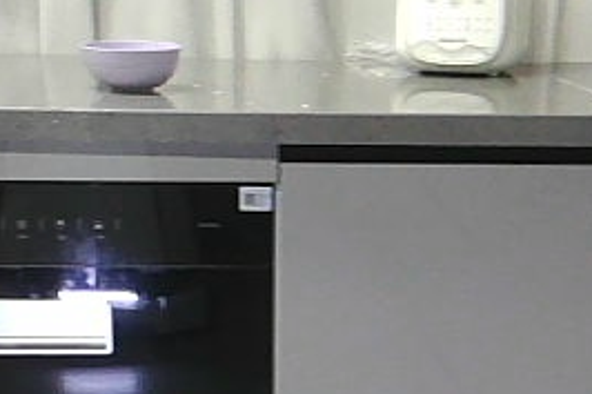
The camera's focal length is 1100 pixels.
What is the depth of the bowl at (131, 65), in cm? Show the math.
Actual size: about 11.1 cm
Opposite edges: (87, 65), (174, 65)
Size in pixels = 174 - 87 = 87 px
Depth = focal length * actual size / size in pixels = 1100 * 11.1 / 87 = 140.3 cm
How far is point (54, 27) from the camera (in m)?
1.761
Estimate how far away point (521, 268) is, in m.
1.445
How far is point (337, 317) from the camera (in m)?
1.386
